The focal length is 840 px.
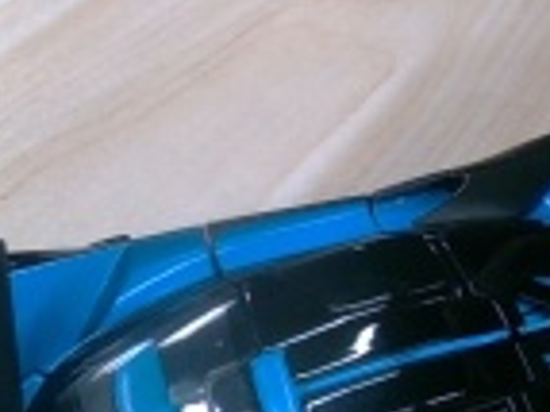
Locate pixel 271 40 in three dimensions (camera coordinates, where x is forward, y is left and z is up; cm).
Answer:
(17.5, 0.1, 3.4)

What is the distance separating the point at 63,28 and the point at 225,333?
4.01 inches

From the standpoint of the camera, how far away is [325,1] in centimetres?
18.3

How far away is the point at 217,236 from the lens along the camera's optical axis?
101 mm

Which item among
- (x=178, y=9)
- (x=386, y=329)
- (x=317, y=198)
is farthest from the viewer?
(x=178, y=9)

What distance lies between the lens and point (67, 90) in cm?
16.3

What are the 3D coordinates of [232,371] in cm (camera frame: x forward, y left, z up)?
(8.9, 0.5, -1.8)

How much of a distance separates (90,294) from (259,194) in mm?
61

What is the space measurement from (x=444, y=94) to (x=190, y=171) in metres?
0.06

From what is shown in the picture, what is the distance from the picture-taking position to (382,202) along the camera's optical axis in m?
0.10

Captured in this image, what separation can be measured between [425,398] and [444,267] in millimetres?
16

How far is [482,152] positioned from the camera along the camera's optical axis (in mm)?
163

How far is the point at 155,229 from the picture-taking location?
0.480 feet

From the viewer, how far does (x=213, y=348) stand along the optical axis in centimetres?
9.1

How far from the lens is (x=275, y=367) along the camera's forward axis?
8.9 centimetres

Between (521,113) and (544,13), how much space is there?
0.105 ft

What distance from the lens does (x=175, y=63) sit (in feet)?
0.55

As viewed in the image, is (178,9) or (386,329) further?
(178,9)

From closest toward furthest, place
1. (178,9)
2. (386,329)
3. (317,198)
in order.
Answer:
(386,329), (317,198), (178,9)

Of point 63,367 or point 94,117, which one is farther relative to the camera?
point 94,117

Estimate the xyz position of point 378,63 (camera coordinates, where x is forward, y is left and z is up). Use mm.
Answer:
(174, -21, 29)

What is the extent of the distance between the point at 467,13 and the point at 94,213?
9.4 centimetres

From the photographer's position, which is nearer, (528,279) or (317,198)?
(528,279)
